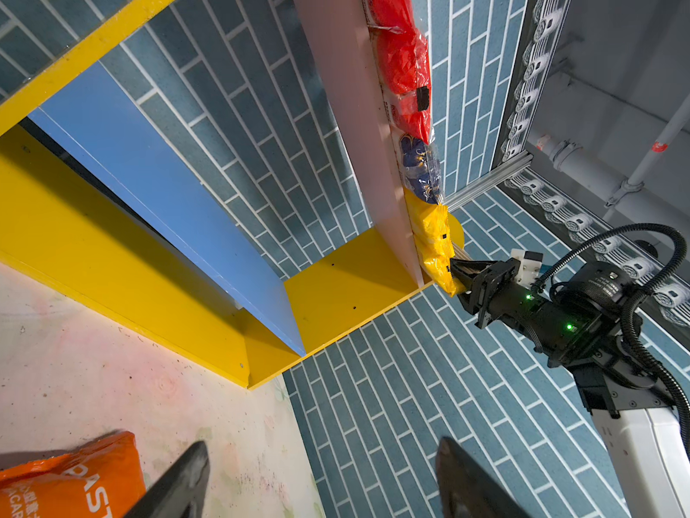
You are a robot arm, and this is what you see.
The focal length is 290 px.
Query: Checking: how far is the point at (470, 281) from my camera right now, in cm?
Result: 45.1
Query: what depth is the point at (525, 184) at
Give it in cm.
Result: 95.8
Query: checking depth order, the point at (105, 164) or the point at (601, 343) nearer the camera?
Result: point at (105, 164)
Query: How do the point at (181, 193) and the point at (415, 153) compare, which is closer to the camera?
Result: point at (415, 153)
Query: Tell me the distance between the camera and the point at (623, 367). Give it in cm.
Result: 33.3
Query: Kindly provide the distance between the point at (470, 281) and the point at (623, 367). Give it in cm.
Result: 18.1
